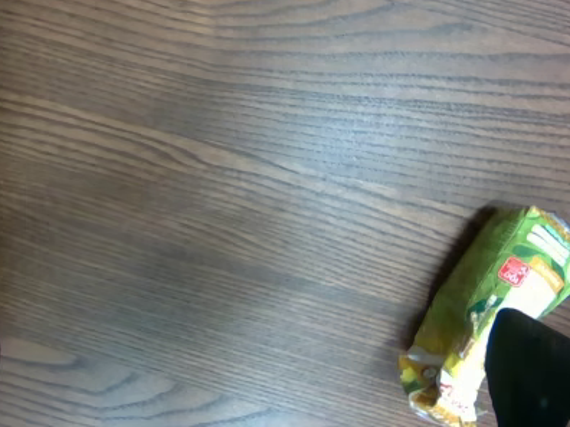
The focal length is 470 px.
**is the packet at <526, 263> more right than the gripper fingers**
Yes

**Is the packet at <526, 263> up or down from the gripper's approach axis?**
Down

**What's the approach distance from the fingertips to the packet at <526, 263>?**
14.4 cm

